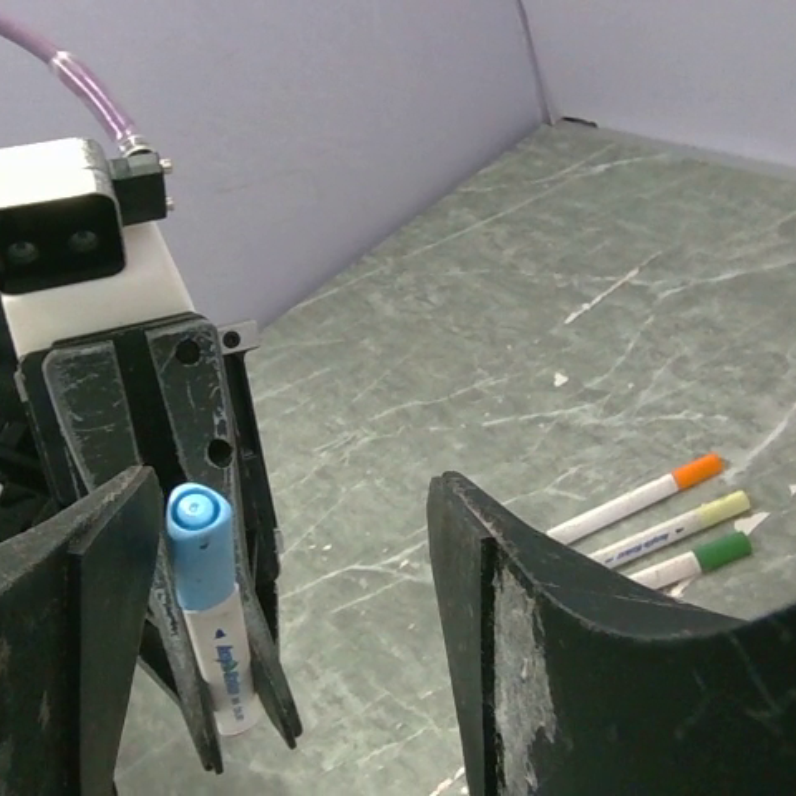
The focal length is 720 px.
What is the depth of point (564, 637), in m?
0.064
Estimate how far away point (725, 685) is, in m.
0.044
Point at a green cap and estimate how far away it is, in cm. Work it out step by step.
Position in the image: (722, 551)
Edge pixels: (698, 561), (748, 540)
Size in pixels = sqrt((748 - 698)**2 + (561 - 540)**2) = 54 px
Physical size ~ 3.0 cm
Depth = focal length * physical size / size in pixels = 720 * 3.0 / 54 = 40.0 cm
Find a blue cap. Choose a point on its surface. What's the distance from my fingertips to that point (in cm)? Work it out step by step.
Where the fingertips would meet: at (295, 485), depth ~ 14.9 cm
Blue cap: at (199, 523), depth ~ 13.4 cm
Forward = object depth - fingertip depth = 13.4 - 14.9 = -1.5 cm
Right of the fingertips ~ -1.7 cm
Down from the fingertips ~ 0.5 cm
Distance = sqrt(forward**2 + right**2 + down**2) = sqrt((-1.5)**2 + (-1.7)**2 + 0.5**2) = 2.3 cm
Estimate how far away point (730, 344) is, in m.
0.513
